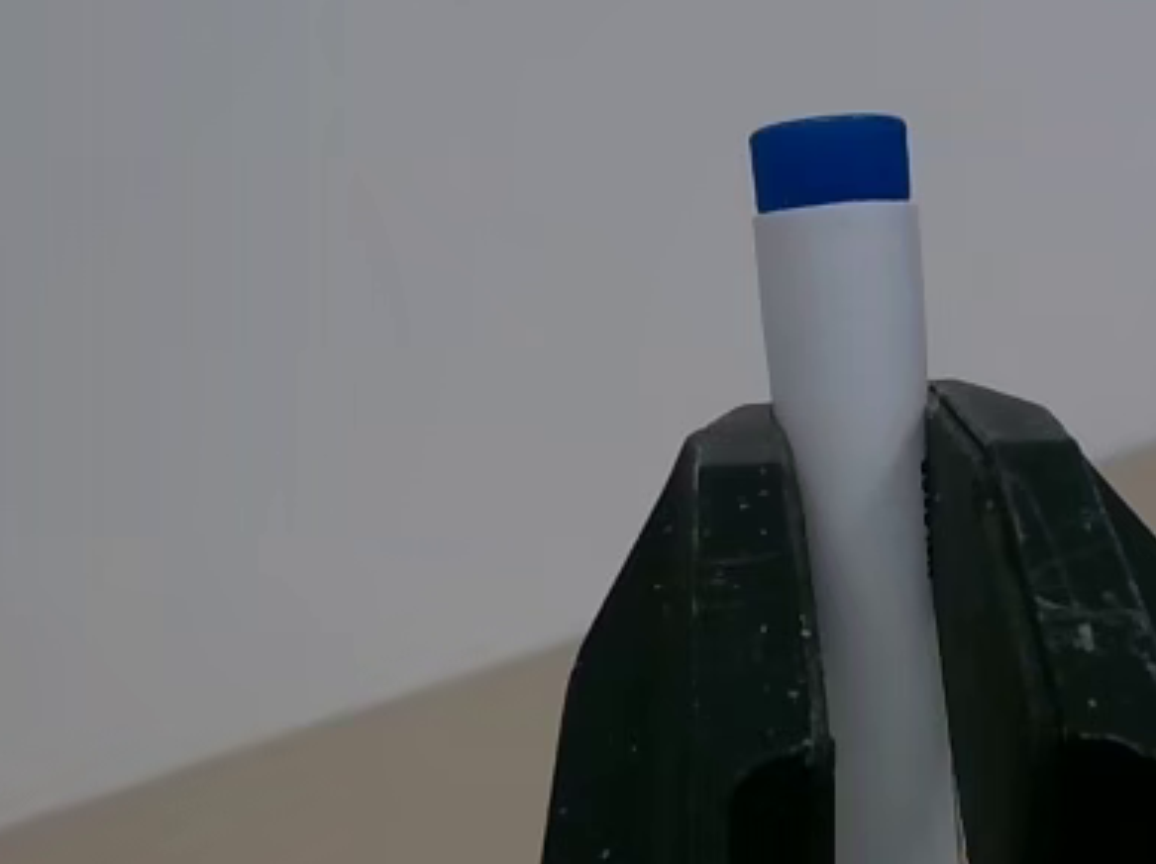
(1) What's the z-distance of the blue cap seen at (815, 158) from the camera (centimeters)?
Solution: 9.2 cm
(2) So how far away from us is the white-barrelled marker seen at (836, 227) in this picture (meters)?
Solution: 0.090 m
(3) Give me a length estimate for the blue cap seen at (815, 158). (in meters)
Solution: 0.013 m
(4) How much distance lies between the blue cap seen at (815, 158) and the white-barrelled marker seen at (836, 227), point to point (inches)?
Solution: 0.2 in
